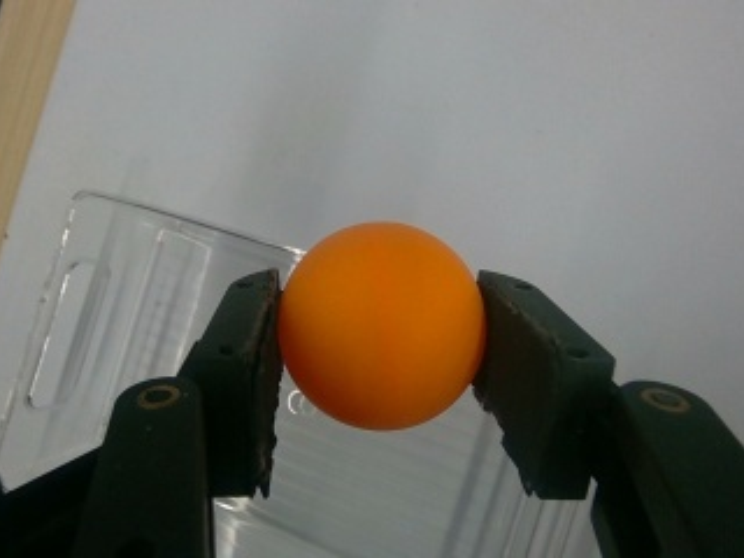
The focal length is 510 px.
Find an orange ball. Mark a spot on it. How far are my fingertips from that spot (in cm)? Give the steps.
Where the fingertips would meet: pixel (377, 312), depth ≈ 11.4 cm
Orange ball: pixel (380, 326), depth ≈ 7.8 cm
Ahead = object depth - fingertip depth = 7.8 - 11.4 = -3.6 cm
Right of the fingertips ≈ -0.3 cm
Down from the fingertips ≈ 0.0 cm
Straight-line distance = √(ahead² + right² + down²) = √((-3.6)² + (-0.3)² + 0.0²) = 3.6 cm
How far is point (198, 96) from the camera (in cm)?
34.2
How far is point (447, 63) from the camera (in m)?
0.29
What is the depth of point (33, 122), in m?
0.40
